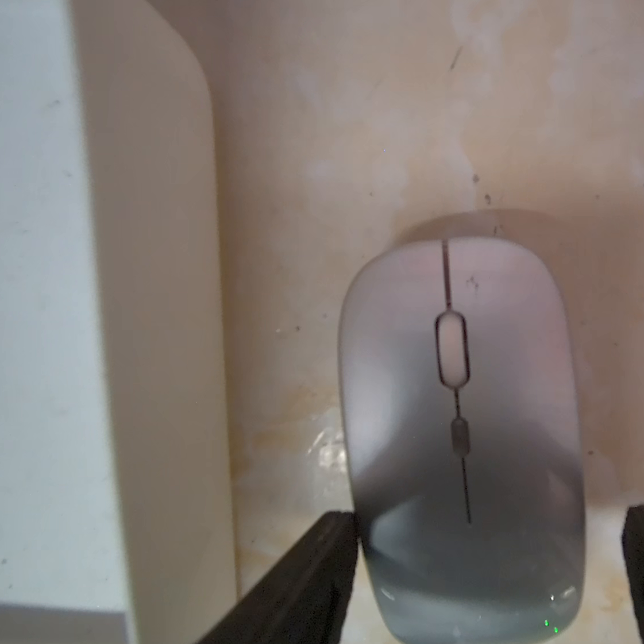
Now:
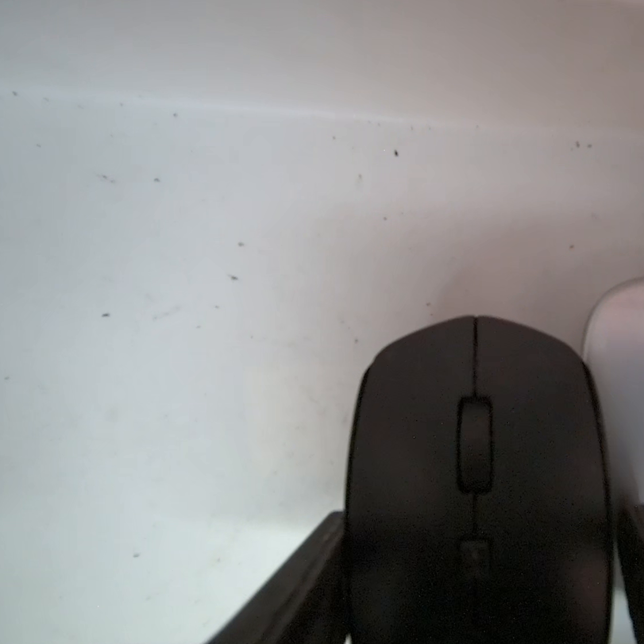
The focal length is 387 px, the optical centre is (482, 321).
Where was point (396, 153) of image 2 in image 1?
out of view
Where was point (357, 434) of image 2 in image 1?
moved
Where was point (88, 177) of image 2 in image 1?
out of view
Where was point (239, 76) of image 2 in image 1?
out of view
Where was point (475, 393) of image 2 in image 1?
moved
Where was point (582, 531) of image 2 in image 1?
moved
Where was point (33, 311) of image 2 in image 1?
out of view
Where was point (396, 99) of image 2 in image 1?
out of view
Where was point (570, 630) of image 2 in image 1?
moved
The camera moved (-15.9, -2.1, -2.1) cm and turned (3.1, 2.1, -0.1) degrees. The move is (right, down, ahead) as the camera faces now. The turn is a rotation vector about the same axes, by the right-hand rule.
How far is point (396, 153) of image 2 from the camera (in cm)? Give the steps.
Match in image 1: out of view, so can't triangulate
Depth by eye ≈ 10.8 cm
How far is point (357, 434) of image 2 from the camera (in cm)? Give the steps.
Match in image 1: it moved, so can't triangulate
Depth by eye ≈ 8.0 cm
